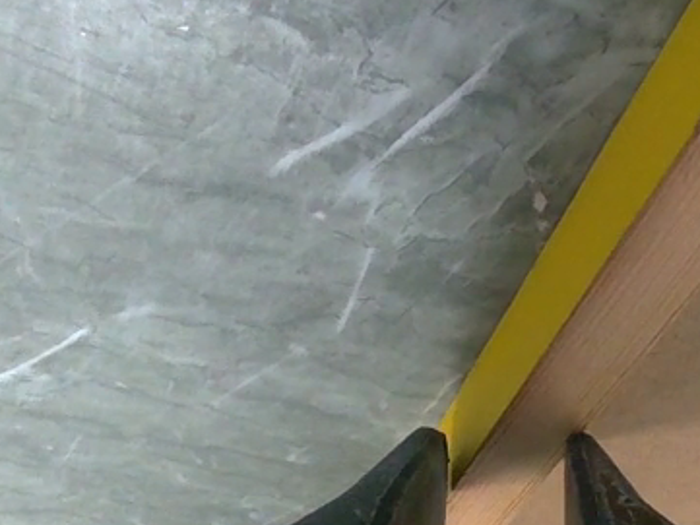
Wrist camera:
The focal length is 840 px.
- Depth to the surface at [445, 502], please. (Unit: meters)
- Roughly 0.152m.
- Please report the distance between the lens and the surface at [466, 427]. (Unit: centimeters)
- Roughly 15.5cm.
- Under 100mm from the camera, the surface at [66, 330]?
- No.
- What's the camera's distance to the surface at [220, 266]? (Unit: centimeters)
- Roughly 14.2cm.
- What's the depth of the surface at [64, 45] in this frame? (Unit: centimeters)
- Roughly 11.8cm.
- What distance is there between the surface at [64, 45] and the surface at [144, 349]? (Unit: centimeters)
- Roughly 5.8cm.
